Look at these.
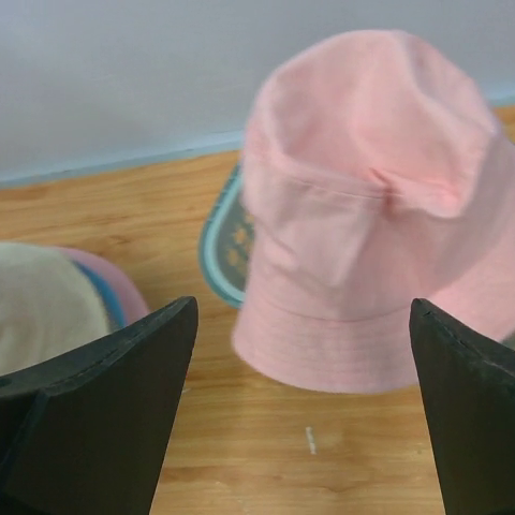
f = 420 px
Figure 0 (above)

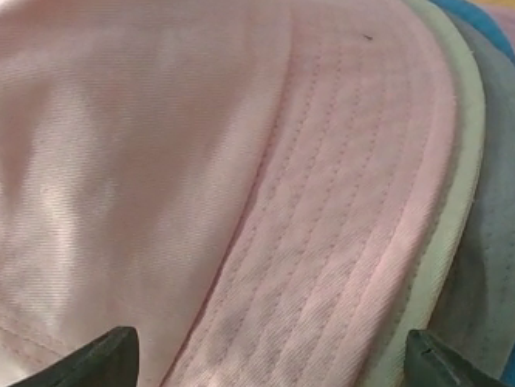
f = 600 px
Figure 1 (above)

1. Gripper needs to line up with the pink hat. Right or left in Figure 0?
right
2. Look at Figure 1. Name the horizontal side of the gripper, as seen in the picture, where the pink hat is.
left
